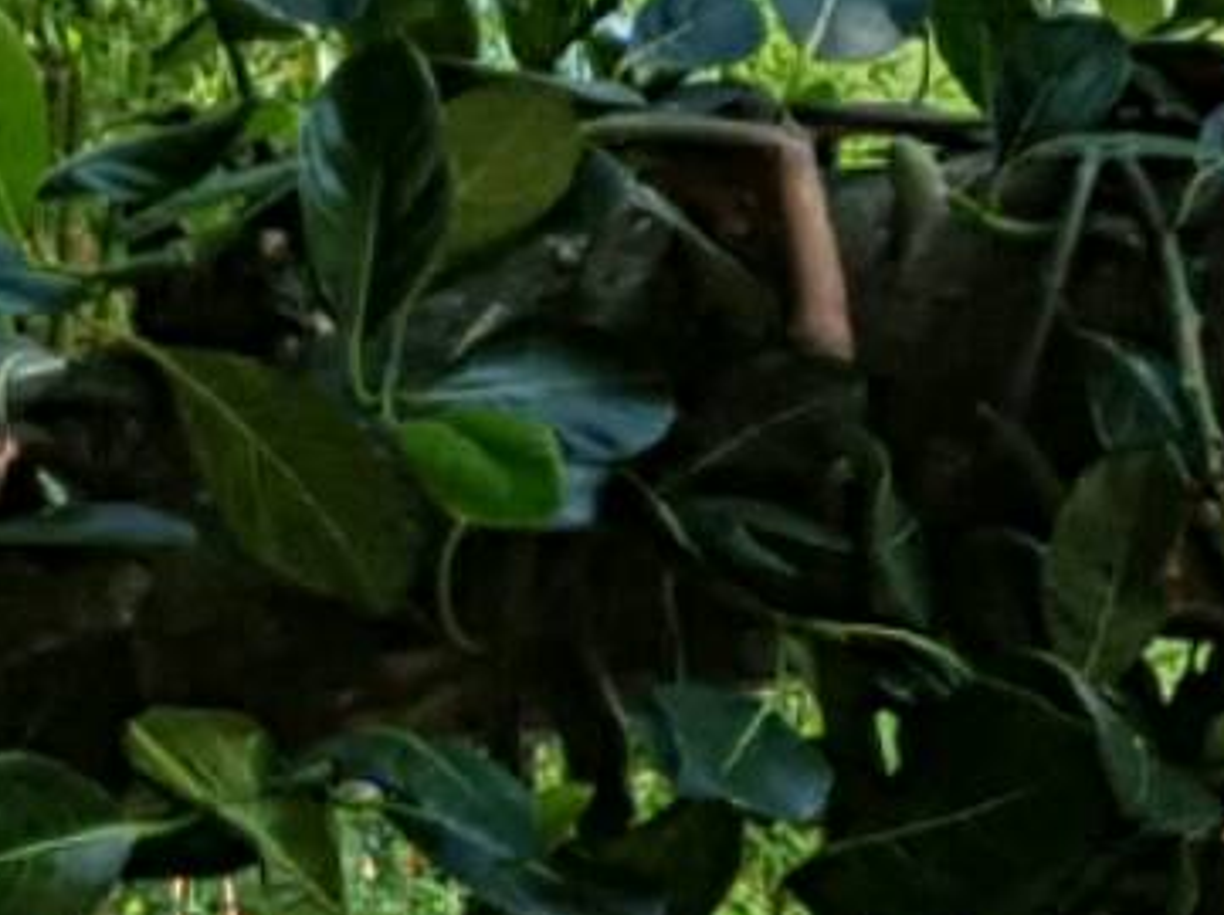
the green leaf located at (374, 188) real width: 0.06 m
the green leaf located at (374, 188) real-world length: 0.12 m
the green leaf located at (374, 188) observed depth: 2.24 m
